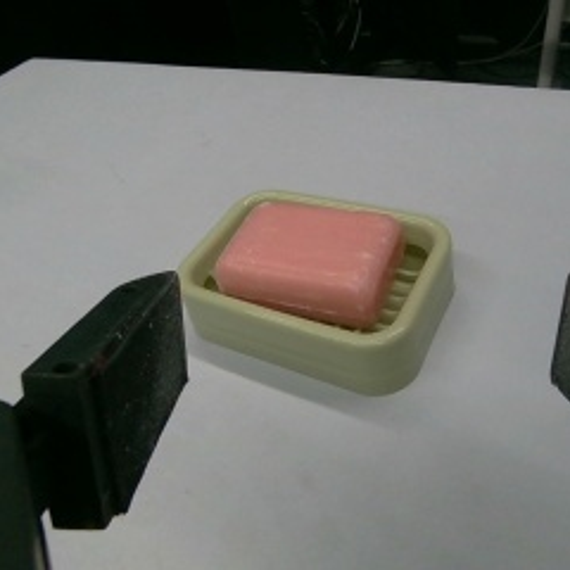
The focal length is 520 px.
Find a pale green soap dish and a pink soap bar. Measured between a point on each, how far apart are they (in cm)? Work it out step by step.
Pale green soap dish: at (366, 362), depth ~ 20.9 cm
Pink soap bar: at (307, 262), depth ~ 22.3 cm
Gap in the image plane ~ 4.8 cm
Depth gap = 22.3 - 20.9 = 1.4 cm
Straight-line distance = sqrt(gap in the image plane**2 + depth gap**2) = sqrt(4.8**2 + 1.4**2) = 5.0 cm
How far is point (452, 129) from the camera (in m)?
0.356
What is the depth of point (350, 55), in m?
1.582
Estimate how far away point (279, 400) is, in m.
0.230
